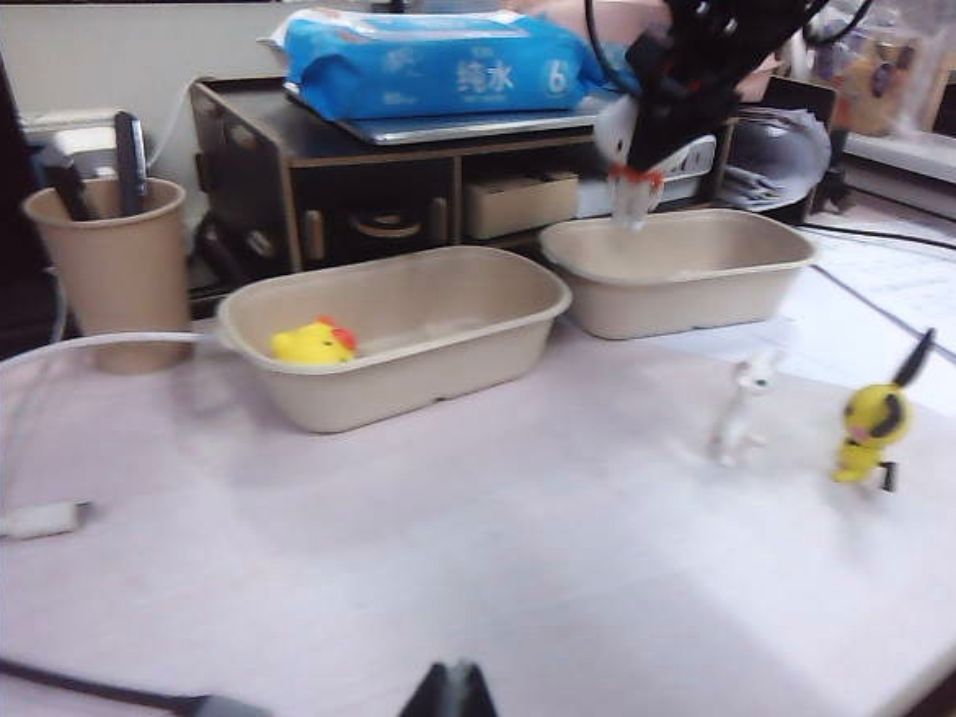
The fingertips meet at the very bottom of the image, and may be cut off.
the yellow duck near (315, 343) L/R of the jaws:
Left.
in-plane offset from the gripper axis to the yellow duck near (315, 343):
4.0 in left; 3.1 in down.
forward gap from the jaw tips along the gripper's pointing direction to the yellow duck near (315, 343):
10.8 in.
